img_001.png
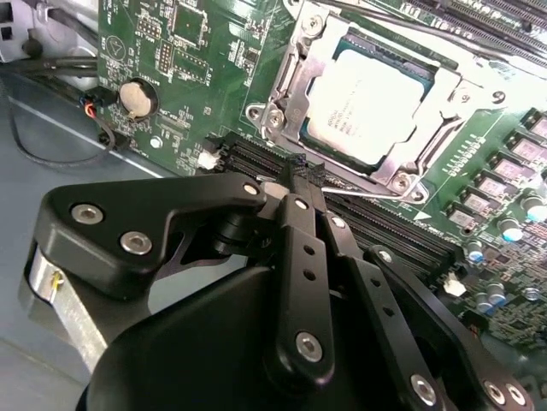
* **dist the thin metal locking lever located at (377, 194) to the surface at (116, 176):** 15 cm
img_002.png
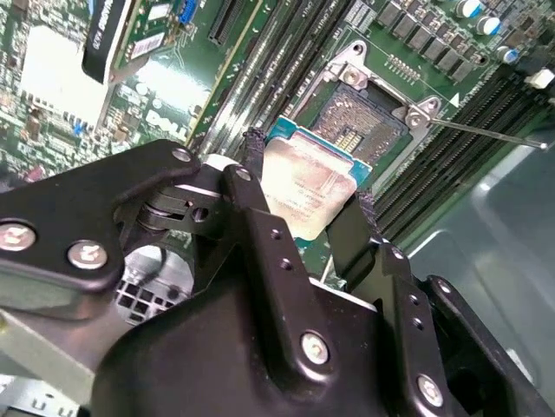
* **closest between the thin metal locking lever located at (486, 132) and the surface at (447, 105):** the thin metal locking lever located at (486, 132)
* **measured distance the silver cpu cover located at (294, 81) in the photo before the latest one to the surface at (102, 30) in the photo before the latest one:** 11 cm
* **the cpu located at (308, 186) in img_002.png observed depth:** 14 cm
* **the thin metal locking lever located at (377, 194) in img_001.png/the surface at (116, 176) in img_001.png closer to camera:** the thin metal locking lever located at (377, 194) in img_001.png
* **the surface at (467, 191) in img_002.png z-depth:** 23 cm
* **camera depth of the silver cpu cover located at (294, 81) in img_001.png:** 16 cm
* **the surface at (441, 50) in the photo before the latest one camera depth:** 13 cm
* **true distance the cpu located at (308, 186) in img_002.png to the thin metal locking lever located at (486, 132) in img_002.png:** 9 cm
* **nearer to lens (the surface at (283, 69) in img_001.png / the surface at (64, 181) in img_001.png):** the surface at (283, 69) in img_001.png
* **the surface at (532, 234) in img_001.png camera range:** 16 cm
